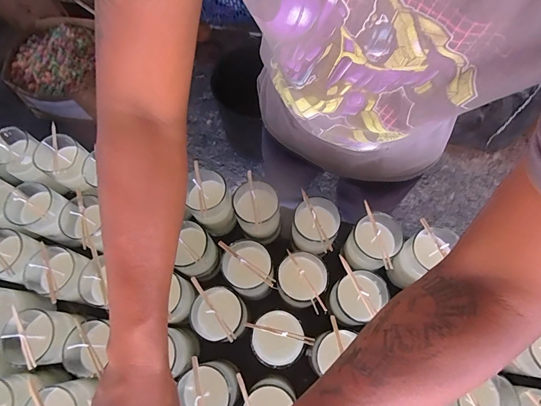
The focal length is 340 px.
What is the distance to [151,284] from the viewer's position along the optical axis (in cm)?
30.8

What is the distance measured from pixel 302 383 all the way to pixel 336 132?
0.365 meters

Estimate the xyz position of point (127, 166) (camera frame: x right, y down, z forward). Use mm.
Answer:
(-122, -32, 293)

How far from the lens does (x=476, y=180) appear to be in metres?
1.358

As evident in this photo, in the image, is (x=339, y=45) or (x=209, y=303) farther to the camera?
(x=209, y=303)

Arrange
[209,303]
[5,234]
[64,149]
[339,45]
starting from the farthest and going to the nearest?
1. [64,149]
2. [5,234]
3. [209,303]
4. [339,45]

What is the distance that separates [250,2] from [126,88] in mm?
120

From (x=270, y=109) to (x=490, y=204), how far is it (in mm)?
438

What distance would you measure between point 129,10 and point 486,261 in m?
0.301

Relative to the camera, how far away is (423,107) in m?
0.304

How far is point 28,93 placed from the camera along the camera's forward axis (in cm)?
132.4

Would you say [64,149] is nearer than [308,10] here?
No

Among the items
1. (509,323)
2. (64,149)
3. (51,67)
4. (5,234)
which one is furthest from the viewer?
(51,67)

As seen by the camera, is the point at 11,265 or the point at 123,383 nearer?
the point at 123,383

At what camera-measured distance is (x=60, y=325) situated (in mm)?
455

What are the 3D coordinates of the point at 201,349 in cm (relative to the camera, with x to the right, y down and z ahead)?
(-10.5, 22.3, 51.9)

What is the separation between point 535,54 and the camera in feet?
0.669

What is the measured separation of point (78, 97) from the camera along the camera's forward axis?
1326 mm

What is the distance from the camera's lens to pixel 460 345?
8.95 inches

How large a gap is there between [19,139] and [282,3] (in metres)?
0.500

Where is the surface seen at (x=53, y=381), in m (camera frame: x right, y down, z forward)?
(-0.302, 0.248, 0.476)

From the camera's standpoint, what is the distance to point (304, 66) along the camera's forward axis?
0.327 meters

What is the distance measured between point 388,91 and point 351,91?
0.042m
